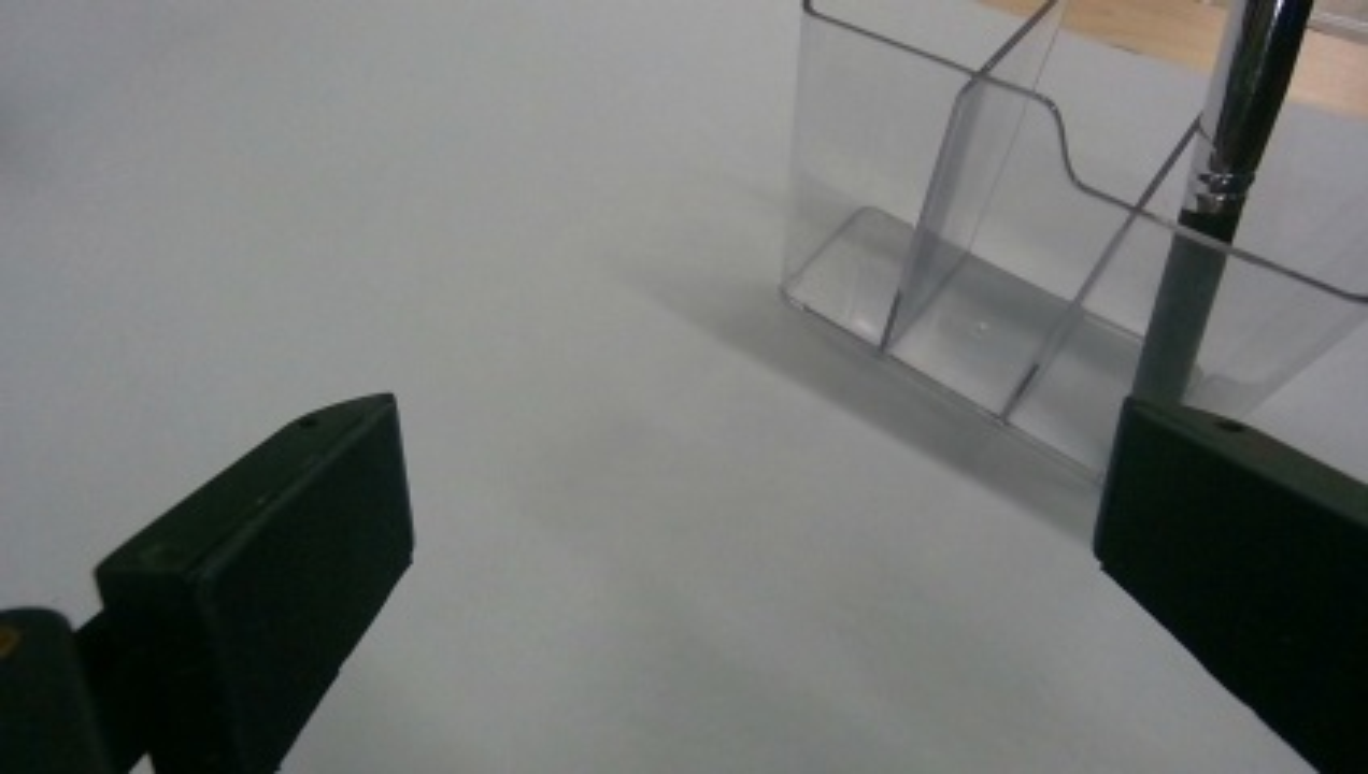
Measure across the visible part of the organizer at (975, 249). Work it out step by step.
Real size ≈ 12.3 cm
Edge pixels: (795, 125), (1338, 340)
Size in pixels = sqrt((1338 - 795)^2 + (340 - 125)^2) = 584 px
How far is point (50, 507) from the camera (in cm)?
21.2
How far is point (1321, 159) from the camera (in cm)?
27.2
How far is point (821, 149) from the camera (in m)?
0.184
